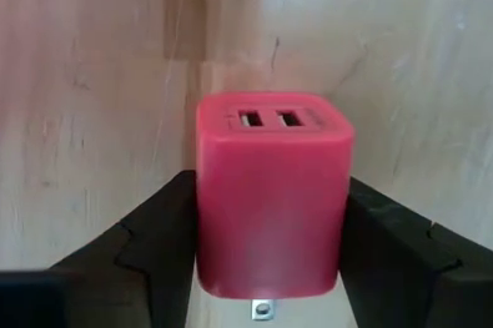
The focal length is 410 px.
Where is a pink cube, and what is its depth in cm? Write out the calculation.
Location: (275, 201)
Endpoints: (197, 195), (347, 195)
Span in pixels = 347 - 197 = 150 px
Actual span ≈ 3.2 cm
Distance = focal length × actual span / span in pixels = 410 × 3.2 / 150 = 8.7 cm
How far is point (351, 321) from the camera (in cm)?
13.8
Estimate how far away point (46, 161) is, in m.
0.110
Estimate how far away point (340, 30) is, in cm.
10.5
